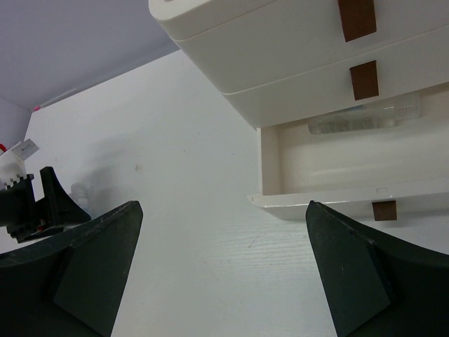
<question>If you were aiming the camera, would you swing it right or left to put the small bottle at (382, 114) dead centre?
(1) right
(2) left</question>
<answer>(1)</answer>
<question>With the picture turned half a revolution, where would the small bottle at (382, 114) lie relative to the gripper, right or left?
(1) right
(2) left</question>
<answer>(2)</answer>
